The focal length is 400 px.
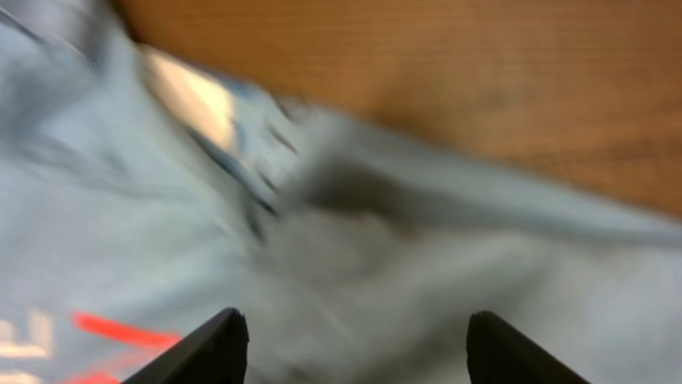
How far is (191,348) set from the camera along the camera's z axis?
0.236 ft

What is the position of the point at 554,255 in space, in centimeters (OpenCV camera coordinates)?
(8.9, 2.6, 16.2)

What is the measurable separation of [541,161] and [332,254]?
0.097 metres

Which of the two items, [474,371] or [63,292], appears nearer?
[474,371]

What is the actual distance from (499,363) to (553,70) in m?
0.128

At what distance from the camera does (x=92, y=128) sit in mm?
198

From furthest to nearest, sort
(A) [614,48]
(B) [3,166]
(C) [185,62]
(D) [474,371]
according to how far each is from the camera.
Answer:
(B) [3,166]
(C) [185,62]
(A) [614,48]
(D) [474,371]

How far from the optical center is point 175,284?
0.643 ft

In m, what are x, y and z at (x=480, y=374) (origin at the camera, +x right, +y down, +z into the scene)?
(0.030, 0.040, 0.086)

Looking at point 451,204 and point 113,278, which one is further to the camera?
point 113,278

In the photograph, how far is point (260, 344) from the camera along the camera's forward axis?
7.50 inches

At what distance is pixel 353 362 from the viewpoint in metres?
0.183

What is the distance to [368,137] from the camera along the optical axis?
0.566 ft

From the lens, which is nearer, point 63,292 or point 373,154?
point 373,154

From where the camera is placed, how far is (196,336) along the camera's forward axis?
0.078 m

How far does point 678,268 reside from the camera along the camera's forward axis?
0.154 metres

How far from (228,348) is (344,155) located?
0.106 metres

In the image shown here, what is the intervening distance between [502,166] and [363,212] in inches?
2.43

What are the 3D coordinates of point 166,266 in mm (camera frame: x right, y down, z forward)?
(-84, 36, 196)

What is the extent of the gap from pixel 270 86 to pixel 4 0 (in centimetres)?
14.3

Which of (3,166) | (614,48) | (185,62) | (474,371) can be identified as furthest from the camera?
(3,166)

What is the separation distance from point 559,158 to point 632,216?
0.037 m

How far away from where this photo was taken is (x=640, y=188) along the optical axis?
6.06 inches
